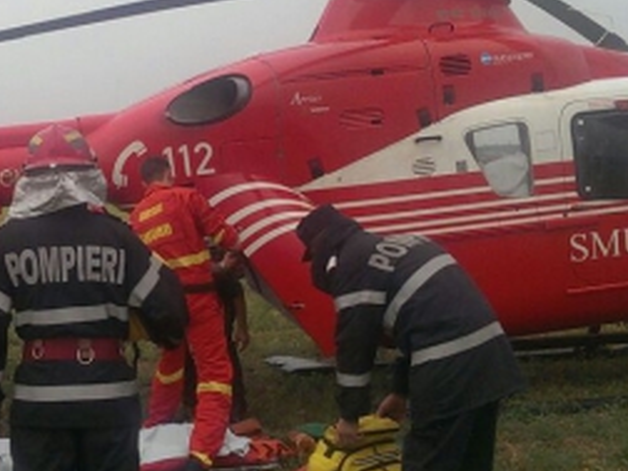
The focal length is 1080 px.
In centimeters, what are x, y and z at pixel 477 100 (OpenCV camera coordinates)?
(113, -96, 805)

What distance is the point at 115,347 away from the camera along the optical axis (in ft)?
14.4

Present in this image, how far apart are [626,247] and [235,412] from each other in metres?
2.99

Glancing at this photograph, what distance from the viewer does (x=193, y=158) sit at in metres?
7.63

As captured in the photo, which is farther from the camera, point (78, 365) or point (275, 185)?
point (275, 185)

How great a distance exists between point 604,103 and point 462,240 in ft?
4.76

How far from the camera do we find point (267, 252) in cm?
730

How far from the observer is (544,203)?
7.96 m

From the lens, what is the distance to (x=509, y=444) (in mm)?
7146

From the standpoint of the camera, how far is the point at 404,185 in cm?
780

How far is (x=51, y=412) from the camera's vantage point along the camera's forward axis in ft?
13.9

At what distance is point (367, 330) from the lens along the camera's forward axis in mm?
4812

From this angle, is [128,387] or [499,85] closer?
[128,387]

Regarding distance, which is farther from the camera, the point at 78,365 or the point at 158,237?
the point at 158,237

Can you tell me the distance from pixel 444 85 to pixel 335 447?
139 inches

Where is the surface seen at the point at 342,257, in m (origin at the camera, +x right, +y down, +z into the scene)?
(0.12, 0.10, 4.93)

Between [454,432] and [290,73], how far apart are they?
3.65 meters

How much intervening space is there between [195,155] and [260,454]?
2.18m

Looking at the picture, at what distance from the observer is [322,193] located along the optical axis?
7.74 m

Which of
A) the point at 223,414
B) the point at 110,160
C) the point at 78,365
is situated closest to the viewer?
the point at 78,365

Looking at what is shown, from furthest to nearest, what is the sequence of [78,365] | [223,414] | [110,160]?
[110,160] → [223,414] → [78,365]

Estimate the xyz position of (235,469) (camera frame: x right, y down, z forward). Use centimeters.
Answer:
(-48, 143, 660)

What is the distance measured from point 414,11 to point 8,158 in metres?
3.22
